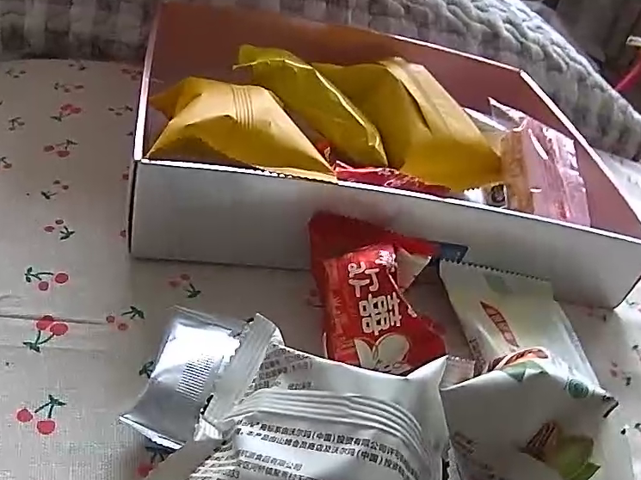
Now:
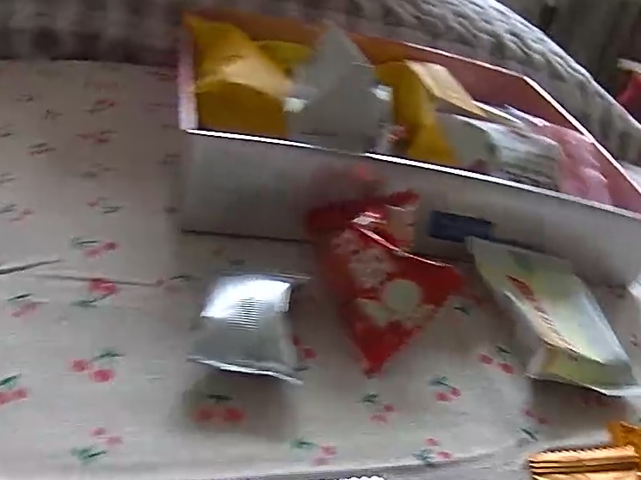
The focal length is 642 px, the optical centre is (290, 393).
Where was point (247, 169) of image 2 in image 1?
[200, 198]
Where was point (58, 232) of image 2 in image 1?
[11, 263]
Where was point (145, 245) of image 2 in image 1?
[98, 276]
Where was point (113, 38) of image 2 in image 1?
[82, 34]
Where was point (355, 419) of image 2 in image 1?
hidden
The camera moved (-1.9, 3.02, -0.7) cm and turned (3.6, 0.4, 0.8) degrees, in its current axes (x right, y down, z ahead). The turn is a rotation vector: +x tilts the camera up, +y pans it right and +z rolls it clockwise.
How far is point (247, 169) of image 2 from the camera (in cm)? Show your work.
Match in image 1: (200, 198)
Lens distortion: too large to triangulate
Depth by eye ≈ 24.3 cm
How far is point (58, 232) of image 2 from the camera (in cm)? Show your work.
Match in image 1: (11, 263)
Lens distortion: too large to triangulate
Depth by eye ≈ 24.7 cm
